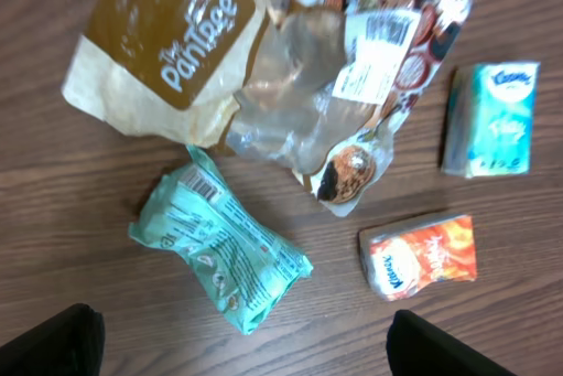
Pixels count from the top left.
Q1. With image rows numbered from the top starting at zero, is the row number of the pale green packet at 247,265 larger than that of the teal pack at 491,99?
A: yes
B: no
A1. A

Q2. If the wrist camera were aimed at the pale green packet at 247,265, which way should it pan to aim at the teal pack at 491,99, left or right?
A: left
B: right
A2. B

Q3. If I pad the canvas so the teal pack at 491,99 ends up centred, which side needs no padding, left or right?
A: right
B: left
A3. B

